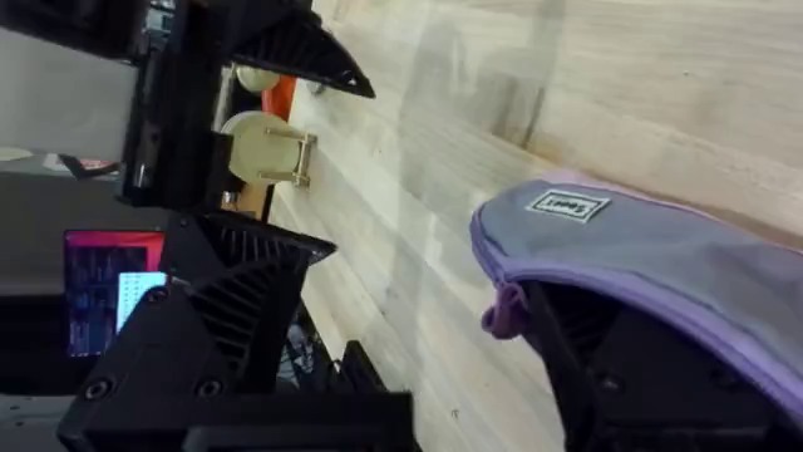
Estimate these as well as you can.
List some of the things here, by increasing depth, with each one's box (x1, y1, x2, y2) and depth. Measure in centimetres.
wooden stool: [222, 112, 316, 187]; 72.1 cm
computer monitor: [64, 231, 167, 357]; 180.7 cm

